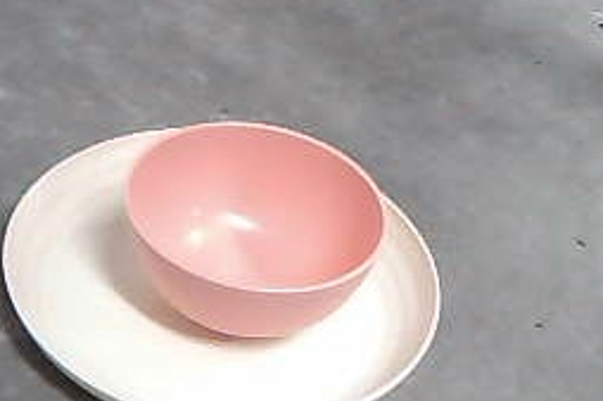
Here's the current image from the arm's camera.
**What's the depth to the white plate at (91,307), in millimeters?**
Roughly 496 mm.

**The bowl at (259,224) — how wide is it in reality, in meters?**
Roughly 0.114 m.

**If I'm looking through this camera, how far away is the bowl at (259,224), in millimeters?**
Roughly 548 mm.

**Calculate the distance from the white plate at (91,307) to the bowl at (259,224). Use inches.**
Roughly 3.8 in.

